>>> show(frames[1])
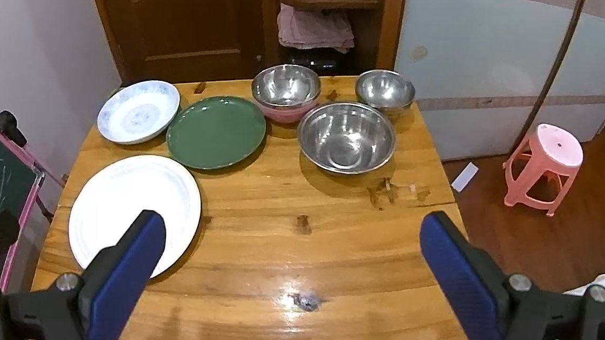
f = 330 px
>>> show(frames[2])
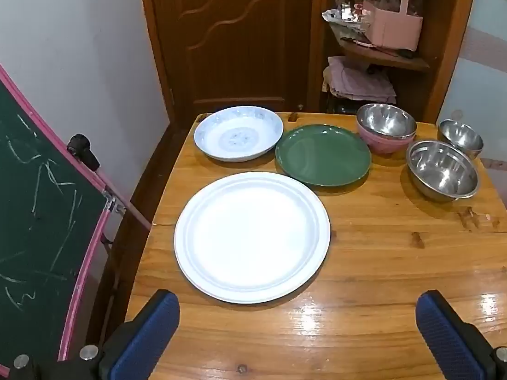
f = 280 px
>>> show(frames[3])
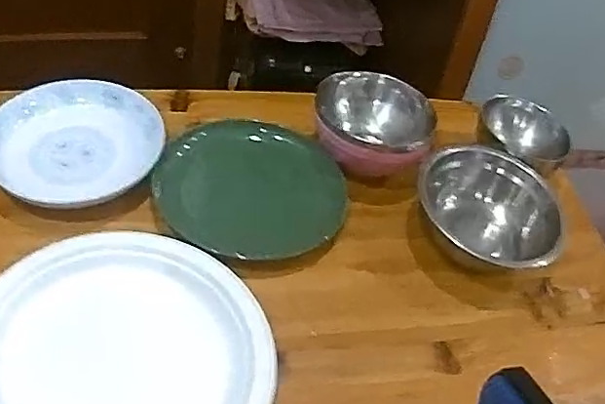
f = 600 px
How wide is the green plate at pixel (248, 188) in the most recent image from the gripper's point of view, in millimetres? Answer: Around 179 millimetres.
